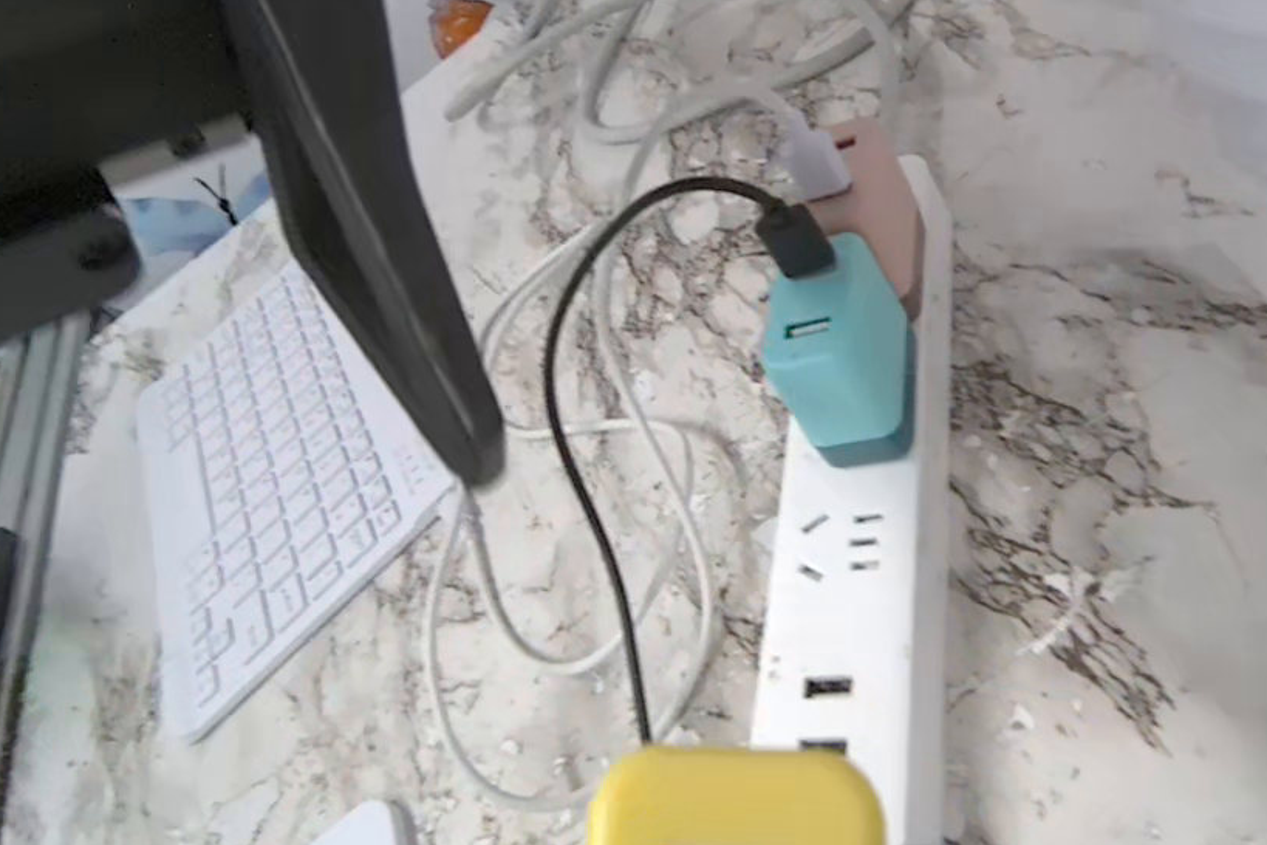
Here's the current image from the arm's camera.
(1) How wide do my fingers need to spread to hold the teal charger seen at (836,347) (metres)? Reply in plain English.
Solution: Just about 0.041 m.
(2) What's the length of the vector from the white power strip seen at (867,520) to the teal charger seen at (836,347) (metres)? Reply in plain English.
Solution: Around 0.047 m.
(3) What's the distance to the white power strip seen at (867,520) from the camera position (metres)? Reply in plain English.
Solution: The white power strip seen at (867,520) sits about 0.274 m away.
(4) Compute the depth of the teal charger seen at (836,347) in camera coordinates. [metres] Reply in plain English.
Solution: Looks like 0.257 m.
